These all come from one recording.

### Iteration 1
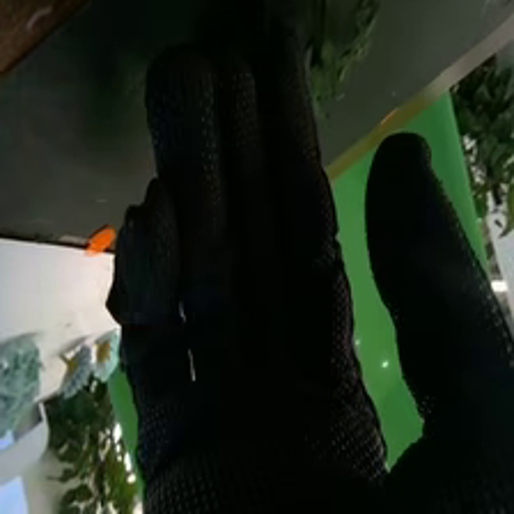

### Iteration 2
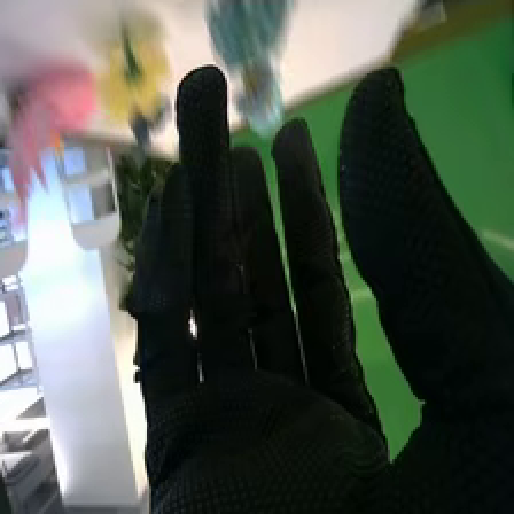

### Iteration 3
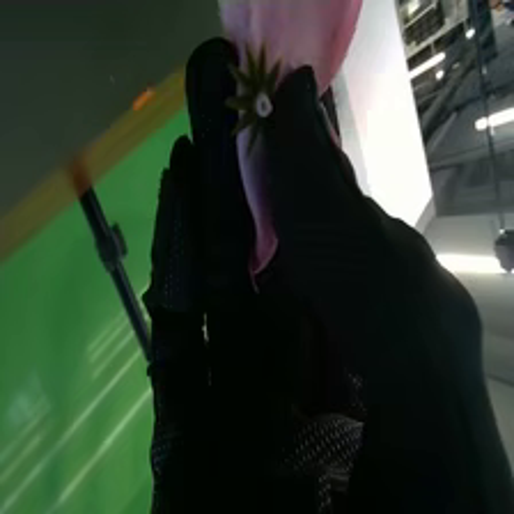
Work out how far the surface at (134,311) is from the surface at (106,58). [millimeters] 258 mm
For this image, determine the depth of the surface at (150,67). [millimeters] 246 mm
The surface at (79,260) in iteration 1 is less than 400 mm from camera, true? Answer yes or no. yes
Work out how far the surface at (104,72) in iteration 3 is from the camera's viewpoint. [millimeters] 200 mm
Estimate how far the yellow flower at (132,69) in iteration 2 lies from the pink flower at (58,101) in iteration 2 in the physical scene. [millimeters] 51 mm
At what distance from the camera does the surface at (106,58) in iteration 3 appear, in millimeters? 190 mm
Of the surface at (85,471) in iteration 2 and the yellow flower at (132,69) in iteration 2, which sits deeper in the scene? the surface at (85,471) in iteration 2
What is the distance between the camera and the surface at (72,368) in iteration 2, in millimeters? 2742 mm
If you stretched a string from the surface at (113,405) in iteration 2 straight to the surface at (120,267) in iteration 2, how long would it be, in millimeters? 831 mm
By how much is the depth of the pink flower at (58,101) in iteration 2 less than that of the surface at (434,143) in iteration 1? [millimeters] 1109 mm
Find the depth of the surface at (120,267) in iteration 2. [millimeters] 2843 mm
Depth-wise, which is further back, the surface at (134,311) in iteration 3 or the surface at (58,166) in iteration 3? the surface at (134,311) in iteration 3
